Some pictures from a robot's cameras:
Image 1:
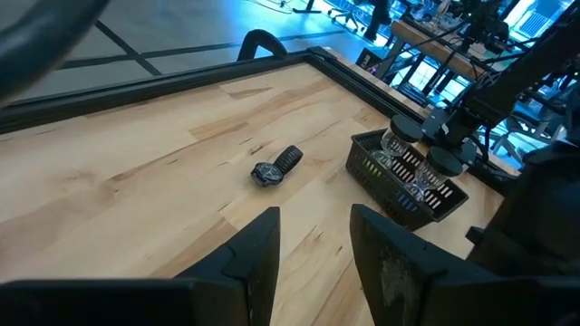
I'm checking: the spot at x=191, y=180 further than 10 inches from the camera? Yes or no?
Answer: yes
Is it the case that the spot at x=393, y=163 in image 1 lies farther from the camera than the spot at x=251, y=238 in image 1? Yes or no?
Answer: yes
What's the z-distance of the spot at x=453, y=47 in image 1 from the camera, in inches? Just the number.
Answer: 67
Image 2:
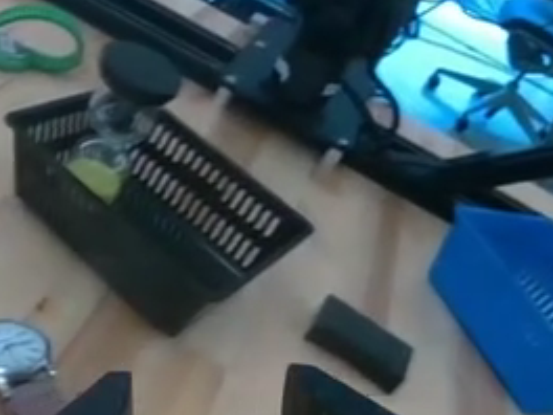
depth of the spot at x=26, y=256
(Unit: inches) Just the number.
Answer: 14
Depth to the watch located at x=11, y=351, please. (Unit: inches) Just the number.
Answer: 11
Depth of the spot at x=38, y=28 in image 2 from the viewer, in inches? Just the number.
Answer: 22
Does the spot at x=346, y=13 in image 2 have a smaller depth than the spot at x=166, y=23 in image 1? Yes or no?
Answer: yes
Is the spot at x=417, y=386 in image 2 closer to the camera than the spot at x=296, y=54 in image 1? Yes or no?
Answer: yes
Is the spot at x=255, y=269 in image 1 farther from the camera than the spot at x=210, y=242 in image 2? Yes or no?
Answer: no
